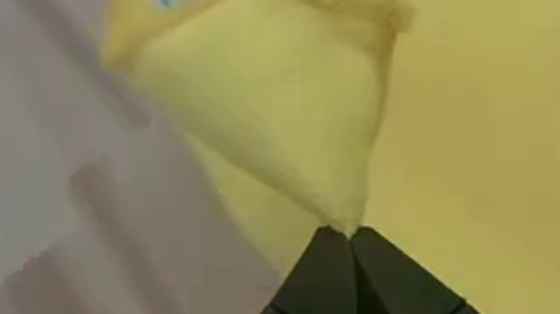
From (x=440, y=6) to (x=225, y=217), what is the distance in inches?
4.99

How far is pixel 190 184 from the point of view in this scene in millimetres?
252

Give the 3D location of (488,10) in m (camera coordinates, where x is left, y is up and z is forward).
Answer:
(-0.086, 0.061, 0.255)

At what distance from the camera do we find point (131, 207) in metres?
0.254

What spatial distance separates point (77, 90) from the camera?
304 millimetres

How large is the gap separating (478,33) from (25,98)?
218 millimetres

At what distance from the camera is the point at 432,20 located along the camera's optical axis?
0.853 ft

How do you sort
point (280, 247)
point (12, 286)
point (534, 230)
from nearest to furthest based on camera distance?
1. point (534, 230)
2. point (280, 247)
3. point (12, 286)

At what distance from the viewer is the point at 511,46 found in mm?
242

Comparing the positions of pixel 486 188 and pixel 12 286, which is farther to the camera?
pixel 12 286

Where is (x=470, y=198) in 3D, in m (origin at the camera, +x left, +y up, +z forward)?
(-0.065, -0.014, 0.212)

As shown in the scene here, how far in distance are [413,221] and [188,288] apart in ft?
0.274

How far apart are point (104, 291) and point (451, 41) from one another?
168 millimetres

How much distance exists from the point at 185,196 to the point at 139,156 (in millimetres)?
34

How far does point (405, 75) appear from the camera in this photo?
9.75 inches

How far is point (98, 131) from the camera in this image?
0.931 ft

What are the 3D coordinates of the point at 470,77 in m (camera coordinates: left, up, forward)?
(-0.074, 0.031, 0.239)

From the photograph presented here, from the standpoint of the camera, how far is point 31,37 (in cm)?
34.0

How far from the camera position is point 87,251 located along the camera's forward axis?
0.248 metres

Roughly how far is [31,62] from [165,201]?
0.439ft

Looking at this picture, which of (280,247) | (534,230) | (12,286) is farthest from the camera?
(12,286)

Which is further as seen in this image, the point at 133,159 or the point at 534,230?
the point at 133,159
